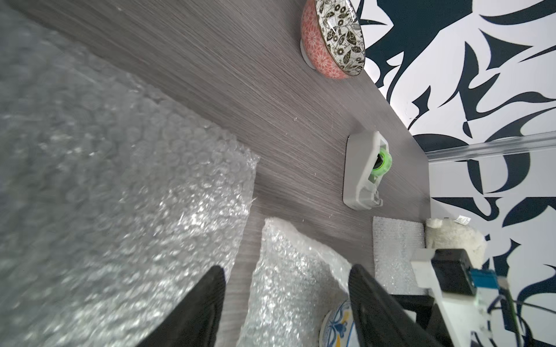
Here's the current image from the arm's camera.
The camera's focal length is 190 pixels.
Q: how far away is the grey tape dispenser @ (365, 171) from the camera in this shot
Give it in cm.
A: About 29.6cm.
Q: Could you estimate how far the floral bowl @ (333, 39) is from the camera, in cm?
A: It's 30.2cm away.
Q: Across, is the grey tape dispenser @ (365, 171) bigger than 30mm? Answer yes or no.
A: yes
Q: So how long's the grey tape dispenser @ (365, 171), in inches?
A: It's 4.7in long.
